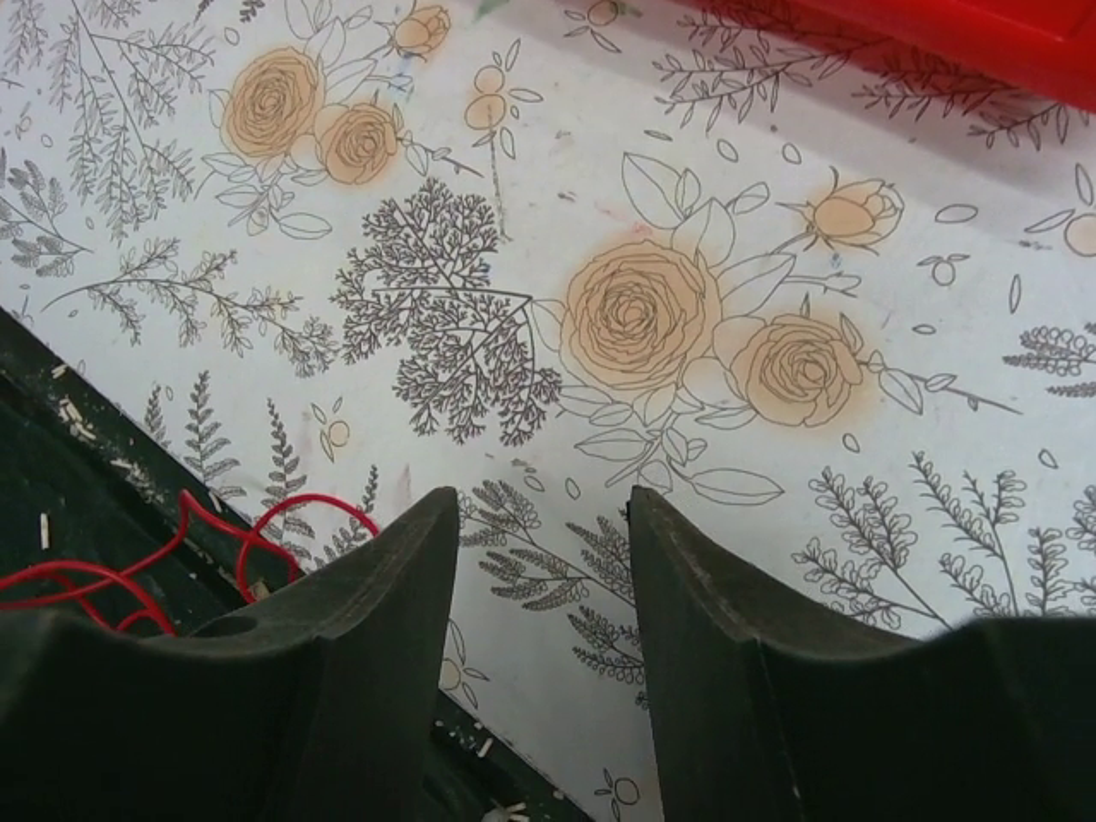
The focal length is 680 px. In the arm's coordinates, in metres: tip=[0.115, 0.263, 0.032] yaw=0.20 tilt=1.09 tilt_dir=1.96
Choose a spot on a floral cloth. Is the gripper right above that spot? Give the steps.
Floral cloth: at (747, 257)
Where the gripper would land: (570, 509)
Error right in the picture ≈ 0.045 m
Error up in the picture ≈ 0.060 m
Picture right, in the arm's axes = (cos(yaw), sin(yaw)) = (cos(0.20), sin(0.20)) = (0.980, 0.199)
Picture up, in the arm's axes = (-sin(yaw), cos(yaw)) = (-0.199, 0.980)
Move = error right · picture right + error up · picture up = 0.045 · (0.980, 0.199) + 0.060 · (-0.199, 0.980) = (0.032, 0.068) m
Goal = tip + move = (0.115, 0.263) + (0.032, 0.068) = (0.147, 0.331) m
Distance to move = √(0.032² + 0.068²) = 0.075 m
Lined up (within 0.02 m)? 0.075 ≥ 0.02, so no
